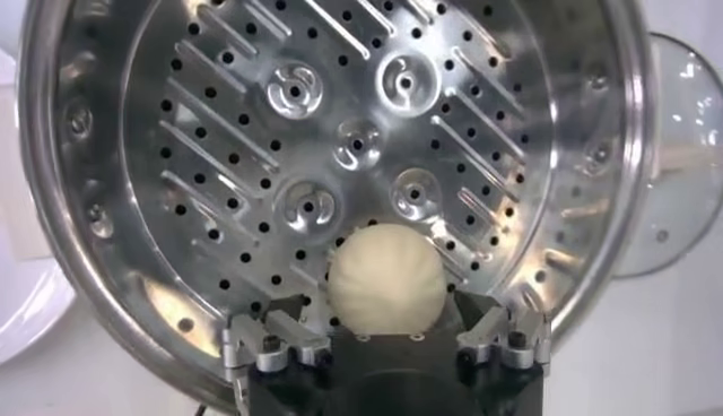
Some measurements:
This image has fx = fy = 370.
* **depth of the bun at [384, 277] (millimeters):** 211
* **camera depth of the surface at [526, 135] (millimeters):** 254
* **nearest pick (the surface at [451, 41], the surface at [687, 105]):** surface at [451, 41]
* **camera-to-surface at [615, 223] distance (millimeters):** 206
